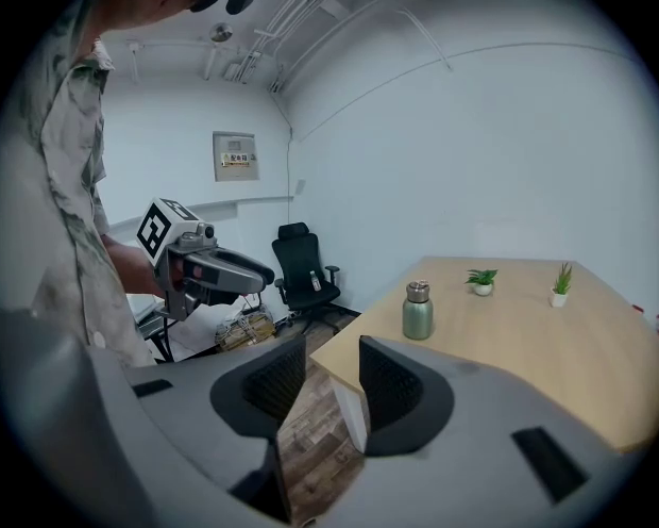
1. When you look at this photo, can you tell me which of the two, the spot at pixel <305, 267> or the spot at pixel <425, 275>, is positioned farther away from the camera that took it?
spot at pixel <305, 267>
2. Which one is more in the foreground, the spot at pixel <465, 204> or the spot at pixel <385, 187>?
spot at pixel <465, 204>
3. In the actual world, the spot at pixel <465, 204> is how far from the spot at pixel <425, 275> (meters)?
0.59
